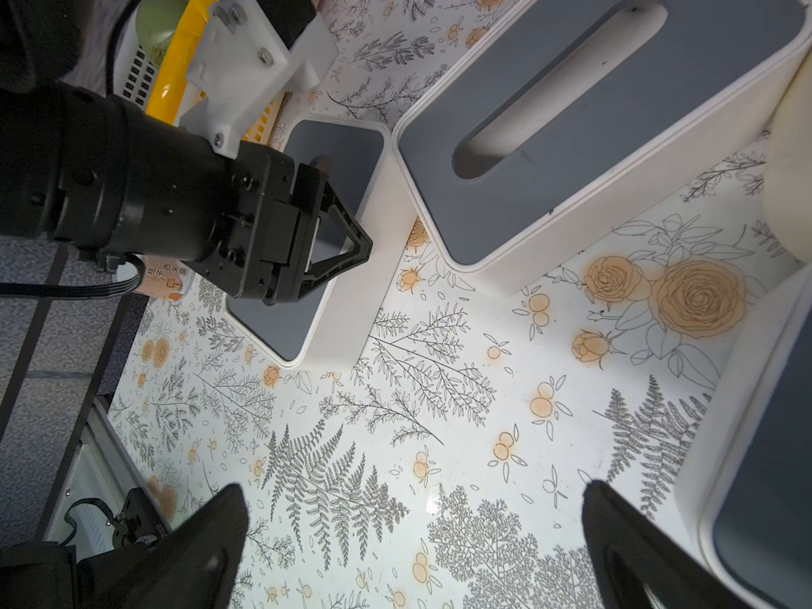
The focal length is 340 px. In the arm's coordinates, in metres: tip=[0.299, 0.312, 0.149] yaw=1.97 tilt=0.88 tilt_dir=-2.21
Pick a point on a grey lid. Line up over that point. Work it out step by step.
Grey lid: pixel (803, 525)
Going straight down, the gripper lands at: (529, 450)
Gap right in the picture ≈ 0.098 m
Gap up in the picture ≈ -0.009 m
Picture right, in the arm's axes = (cos(yaw), sin(yaw)) = (cos(1.97), sin(1.97)) = (-0.389, 0.921)
Picture up, in the arm's axes = (-sin(yaw), cos(yaw)) = (-0.921, -0.389)
Move = gap right × picture right + gap up × picture up = 0.098 × (-0.389, 0.921) + (-0.009) × (-0.921, -0.389) = (-0.030, 0.094) m
New position = tip + move = (0.299, 0.312) + (-0.030, 0.094) = (0.269, 0.406) m
Length of the move = √((-0.030)² + 0.094²) = 0.099 m
Lined up before moving (within 0.02 m)? 0.099 ≥ 0.02, so no
